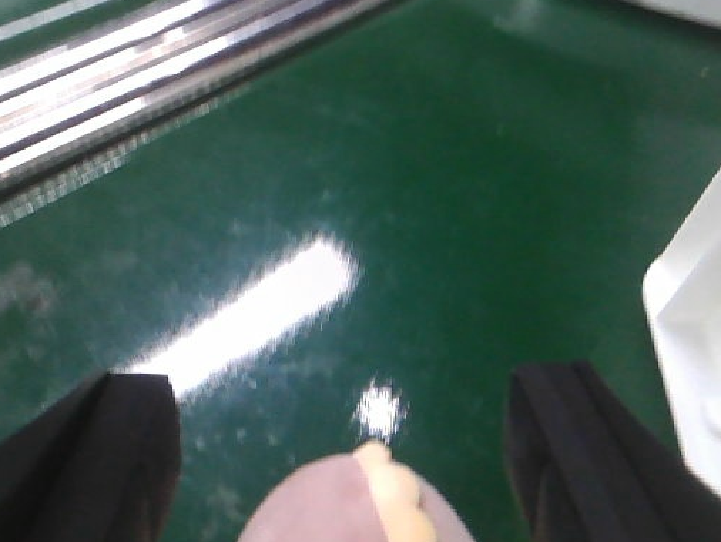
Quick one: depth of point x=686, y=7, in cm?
It's about 39 cm away.
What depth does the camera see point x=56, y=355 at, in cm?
The depth is 28 cm.
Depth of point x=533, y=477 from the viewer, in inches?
It's about 4 in away.
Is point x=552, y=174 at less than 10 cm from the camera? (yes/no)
No.
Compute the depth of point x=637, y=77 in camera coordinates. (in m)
Depth: 0.38 m.
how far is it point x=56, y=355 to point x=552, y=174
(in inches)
Somewhere around 9 in.
